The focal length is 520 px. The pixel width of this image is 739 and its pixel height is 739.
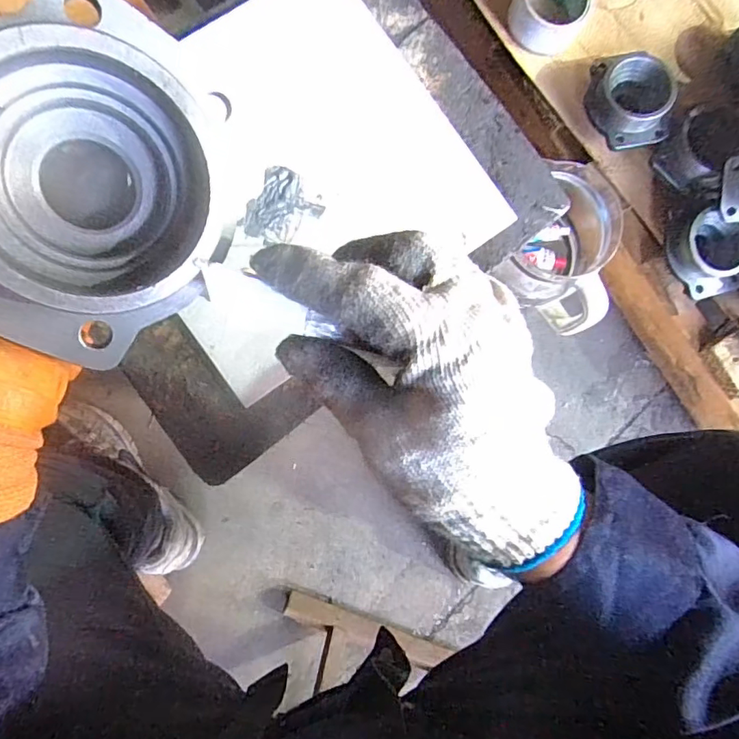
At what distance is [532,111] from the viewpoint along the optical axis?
0.728 meters

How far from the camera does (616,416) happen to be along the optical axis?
82.6 centimetres

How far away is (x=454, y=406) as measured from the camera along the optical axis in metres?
0.174

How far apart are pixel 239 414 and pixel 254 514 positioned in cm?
32.7

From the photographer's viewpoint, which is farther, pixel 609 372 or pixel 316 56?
pixel 609 372

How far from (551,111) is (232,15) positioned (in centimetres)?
44.2

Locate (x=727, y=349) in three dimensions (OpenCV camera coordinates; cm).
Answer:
(49.7, -2.7, 72.4)

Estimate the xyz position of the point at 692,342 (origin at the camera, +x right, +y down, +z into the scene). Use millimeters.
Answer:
(468, -39, 754)

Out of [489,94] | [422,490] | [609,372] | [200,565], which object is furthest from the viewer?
[609,372]

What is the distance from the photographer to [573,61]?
0.711 meters

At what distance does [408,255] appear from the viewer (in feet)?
0.624

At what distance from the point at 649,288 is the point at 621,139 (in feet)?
0.688

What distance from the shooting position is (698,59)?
74.3 centimetres

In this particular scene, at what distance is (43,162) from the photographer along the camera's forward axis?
18.7cm

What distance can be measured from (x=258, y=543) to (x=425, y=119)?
57.3 centimetres

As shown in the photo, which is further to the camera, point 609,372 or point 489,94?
point 609,372

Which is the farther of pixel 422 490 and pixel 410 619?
pixel 410 619

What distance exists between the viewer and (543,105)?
71.0 cm

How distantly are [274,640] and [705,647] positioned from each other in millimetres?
634

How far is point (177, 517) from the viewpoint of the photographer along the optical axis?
0.644 m

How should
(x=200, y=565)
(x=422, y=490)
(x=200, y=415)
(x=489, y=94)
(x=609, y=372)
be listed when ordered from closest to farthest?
(x=422, y=490) → (x=200, y=415) → (x=489, y=94) → (x=200, y=565) → (x=609, y=372)

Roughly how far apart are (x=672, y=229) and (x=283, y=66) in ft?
1.711

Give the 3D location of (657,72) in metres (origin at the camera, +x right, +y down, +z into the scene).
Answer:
(0.356, -0.367, 0.644)
